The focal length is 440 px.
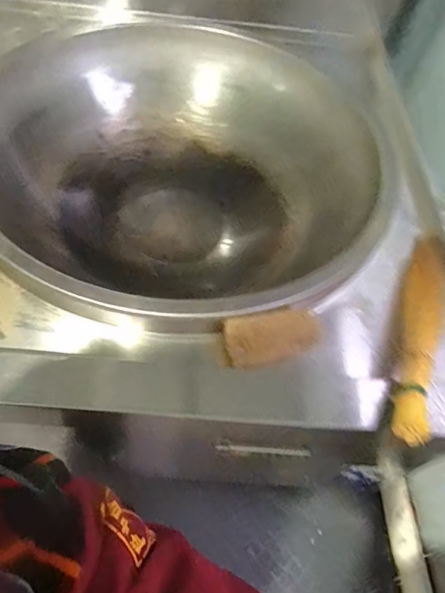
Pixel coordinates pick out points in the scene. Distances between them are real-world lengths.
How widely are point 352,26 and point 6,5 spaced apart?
93.8cm

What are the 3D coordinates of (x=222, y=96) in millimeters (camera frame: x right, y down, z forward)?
(-4, -501, 1172)

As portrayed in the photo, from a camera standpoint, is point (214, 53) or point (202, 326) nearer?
point (202, 326)

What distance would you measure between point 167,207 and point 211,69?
353 millimetres

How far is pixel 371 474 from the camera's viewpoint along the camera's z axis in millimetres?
936

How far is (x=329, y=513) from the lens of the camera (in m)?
1.242

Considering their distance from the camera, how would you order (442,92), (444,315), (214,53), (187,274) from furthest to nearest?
(442,92) > (214,53) > (187,274) > (444,315)

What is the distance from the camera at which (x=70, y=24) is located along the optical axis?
46.65 inches

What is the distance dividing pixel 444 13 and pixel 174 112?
0.804m

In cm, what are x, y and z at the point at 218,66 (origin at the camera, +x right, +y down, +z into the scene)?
(-1.4, -57.7, 117.5)

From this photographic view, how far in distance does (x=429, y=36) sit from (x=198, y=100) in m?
0.723

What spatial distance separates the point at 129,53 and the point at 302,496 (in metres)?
1.256

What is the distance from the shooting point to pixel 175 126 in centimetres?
119.0

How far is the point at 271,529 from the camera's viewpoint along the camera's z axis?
49.03 inches

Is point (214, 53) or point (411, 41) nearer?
point (214, 53)

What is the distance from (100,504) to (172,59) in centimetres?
110.8

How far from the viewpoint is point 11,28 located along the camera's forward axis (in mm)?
1132

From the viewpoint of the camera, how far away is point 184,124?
119.1 centimetres

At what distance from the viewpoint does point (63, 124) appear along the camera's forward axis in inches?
43.41

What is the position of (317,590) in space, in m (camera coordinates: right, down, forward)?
(0.258, 0.801, 1.168)

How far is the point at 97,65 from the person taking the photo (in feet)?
3.548

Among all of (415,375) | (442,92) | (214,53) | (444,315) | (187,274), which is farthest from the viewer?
(442,92)

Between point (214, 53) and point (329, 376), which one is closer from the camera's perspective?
point (329, 376)
